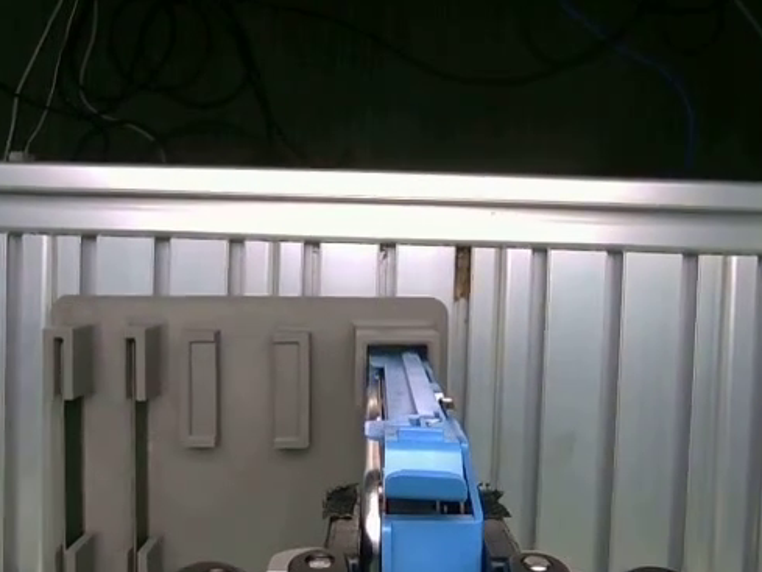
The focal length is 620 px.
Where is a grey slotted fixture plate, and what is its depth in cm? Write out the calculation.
Location: (206, 427)
Edge pixels: (246, 298), (246, 568)
Apparent size = 568 − 298 = 270 px
Physical size ≈ 14.1 cm
Depth = focal length × physical size / apparent size = 620 × 14.1 / 270 = 32.4 cm
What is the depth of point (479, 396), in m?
0.32
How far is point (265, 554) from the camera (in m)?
0.32
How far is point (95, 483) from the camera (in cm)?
31.8
